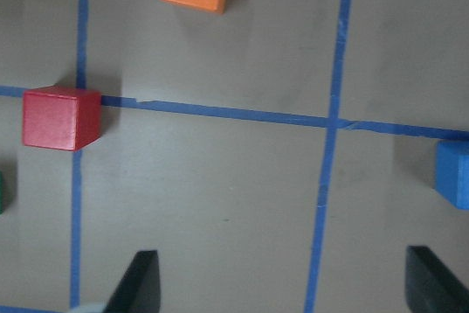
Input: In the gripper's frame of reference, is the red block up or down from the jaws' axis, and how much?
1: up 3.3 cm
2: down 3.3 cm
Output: 1: up 3.3 cm
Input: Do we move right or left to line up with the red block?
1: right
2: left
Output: 2: left
